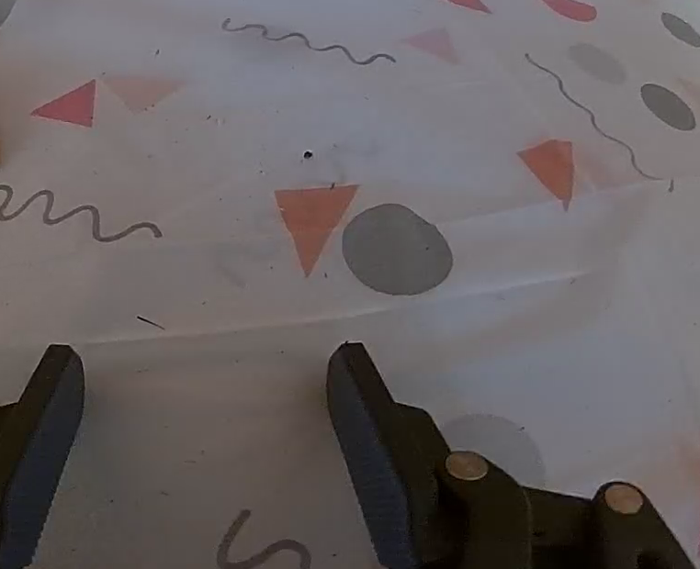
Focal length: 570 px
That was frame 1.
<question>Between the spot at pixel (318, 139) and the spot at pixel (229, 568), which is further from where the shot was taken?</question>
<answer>The spot at pixel (318, 139)</answer>
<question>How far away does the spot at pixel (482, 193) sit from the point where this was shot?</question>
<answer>16.8cm</answer>
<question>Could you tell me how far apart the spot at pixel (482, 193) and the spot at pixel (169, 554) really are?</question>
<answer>12.9cm</answer>
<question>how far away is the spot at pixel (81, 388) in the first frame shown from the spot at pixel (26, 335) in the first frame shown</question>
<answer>2.6cm</answer>
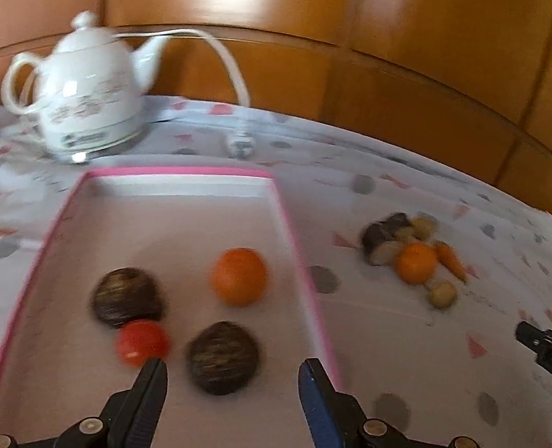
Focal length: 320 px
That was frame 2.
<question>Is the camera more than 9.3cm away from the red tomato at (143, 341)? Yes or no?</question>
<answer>Yes</answer>
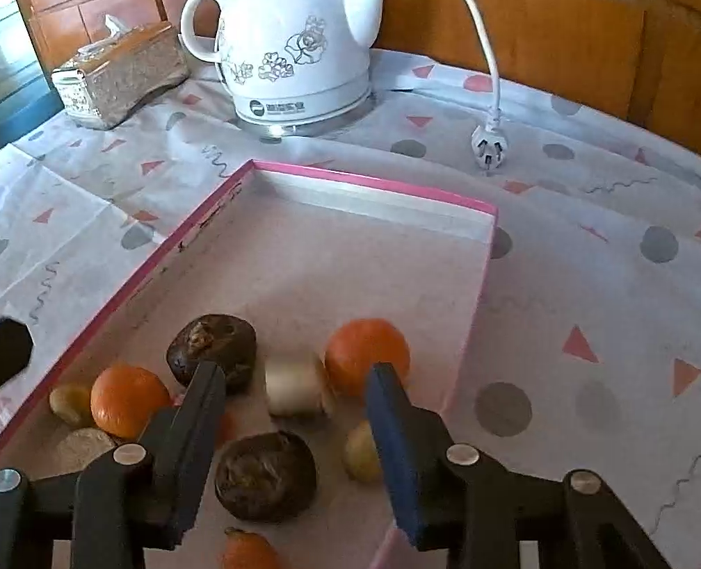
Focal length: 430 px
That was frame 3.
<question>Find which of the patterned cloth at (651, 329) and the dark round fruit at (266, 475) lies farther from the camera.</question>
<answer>The patterned cloth</answer>
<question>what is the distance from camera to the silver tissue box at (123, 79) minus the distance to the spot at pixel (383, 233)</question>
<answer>17.2cm</answer>
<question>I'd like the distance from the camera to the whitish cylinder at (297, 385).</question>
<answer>18.5cm</answer>
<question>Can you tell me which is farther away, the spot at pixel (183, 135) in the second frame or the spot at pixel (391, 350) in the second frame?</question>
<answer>The spot at pixel (183, 135) in the second frame</answer>
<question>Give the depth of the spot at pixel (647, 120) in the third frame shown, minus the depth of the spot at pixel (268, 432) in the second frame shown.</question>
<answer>18.6cm</answer>
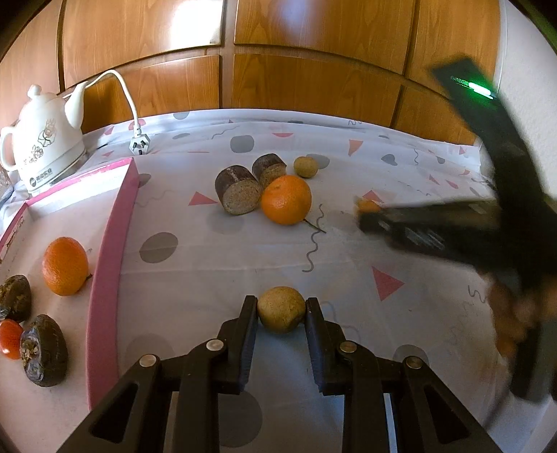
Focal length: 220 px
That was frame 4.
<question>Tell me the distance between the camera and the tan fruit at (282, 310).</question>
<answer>9.9cm</answer>
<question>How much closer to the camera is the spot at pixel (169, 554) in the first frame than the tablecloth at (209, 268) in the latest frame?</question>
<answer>3.7cm</answer>
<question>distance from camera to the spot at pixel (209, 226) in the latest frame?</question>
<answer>16.5cm</answer>
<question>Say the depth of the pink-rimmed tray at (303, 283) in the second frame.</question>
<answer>21.0cm</answer>
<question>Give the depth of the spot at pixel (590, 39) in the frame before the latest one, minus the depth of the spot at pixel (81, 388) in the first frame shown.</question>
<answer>21.0cm</answer>
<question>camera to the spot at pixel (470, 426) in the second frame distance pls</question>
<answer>17.1cm</answer>
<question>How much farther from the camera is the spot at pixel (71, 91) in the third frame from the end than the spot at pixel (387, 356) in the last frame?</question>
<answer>19.8cm</answer>
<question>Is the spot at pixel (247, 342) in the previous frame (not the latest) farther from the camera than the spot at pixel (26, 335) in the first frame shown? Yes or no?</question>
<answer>Yes</answer>
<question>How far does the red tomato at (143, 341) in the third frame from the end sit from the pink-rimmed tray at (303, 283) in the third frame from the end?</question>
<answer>10.9cm</answer>
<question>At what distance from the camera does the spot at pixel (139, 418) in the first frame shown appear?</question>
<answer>11.4cm</answer>
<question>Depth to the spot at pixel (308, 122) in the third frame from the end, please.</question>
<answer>48.5cm</answer>
